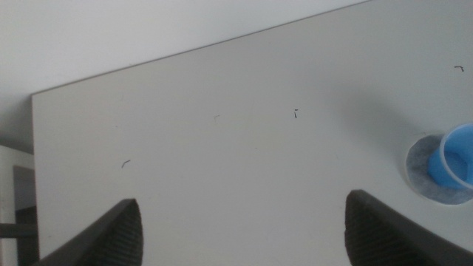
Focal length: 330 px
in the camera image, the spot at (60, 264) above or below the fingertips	below
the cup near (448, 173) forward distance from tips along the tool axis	8.5 in
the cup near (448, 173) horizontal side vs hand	right
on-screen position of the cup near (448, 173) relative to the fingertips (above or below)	above
